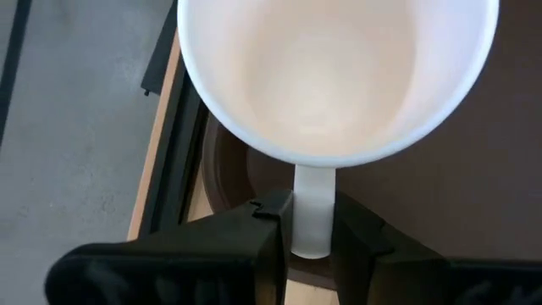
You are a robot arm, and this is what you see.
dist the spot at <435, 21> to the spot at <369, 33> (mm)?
Approximately 25 millimetres.
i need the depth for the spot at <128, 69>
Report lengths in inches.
Roughly 47.2 inches from the viewpoint.
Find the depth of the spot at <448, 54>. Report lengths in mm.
Around 83 millimetres.
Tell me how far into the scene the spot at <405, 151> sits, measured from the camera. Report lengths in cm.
It's roughly 15.7 centimetres from the lens.
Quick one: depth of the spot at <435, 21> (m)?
It's about 0.091 metres away.
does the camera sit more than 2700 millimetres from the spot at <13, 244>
No
